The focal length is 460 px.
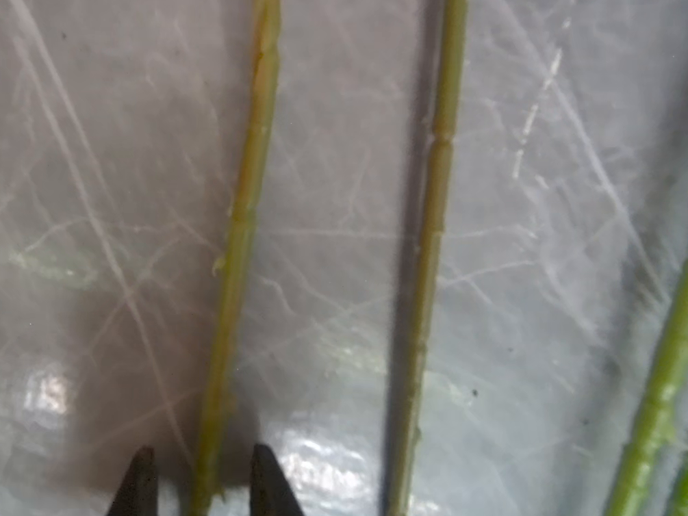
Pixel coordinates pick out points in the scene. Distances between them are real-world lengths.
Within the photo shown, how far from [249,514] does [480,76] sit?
93 millimetres

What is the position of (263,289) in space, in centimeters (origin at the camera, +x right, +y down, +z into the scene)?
(-1.6, 0.6, 9.2)

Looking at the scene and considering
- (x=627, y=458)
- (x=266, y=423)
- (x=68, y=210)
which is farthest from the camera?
(x=627, y=458)

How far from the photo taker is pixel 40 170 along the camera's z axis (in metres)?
0.07

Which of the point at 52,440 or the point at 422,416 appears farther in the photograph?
the point at 422,416

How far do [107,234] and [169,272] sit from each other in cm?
1.4

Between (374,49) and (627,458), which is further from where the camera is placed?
(627,458)

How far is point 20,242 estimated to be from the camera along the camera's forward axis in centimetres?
7.5

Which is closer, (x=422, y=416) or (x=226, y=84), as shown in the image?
(x=226, y=84)

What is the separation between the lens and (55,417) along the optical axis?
85 mm

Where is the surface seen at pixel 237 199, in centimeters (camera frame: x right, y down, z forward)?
(-2.0, -1.1, 8.7)

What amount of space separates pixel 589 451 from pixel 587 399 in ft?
0.04

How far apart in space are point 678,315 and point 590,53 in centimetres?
5.5

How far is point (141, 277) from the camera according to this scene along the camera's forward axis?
0.08 metres

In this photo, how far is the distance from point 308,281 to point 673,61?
7.9 centimetres

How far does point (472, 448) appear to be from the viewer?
0.12 meters

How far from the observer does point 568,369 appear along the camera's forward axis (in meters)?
0.12

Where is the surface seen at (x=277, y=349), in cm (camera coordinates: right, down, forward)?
(-1.4, 1.7, 9.7)

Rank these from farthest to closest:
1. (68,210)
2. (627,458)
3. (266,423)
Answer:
1. (627,458)
2. (266,423)
3. (68,210)

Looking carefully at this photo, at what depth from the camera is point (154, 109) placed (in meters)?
0.08

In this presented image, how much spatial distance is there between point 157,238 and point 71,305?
0.84 inches

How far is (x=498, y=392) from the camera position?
114 mm

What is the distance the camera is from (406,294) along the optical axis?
0.335 feet
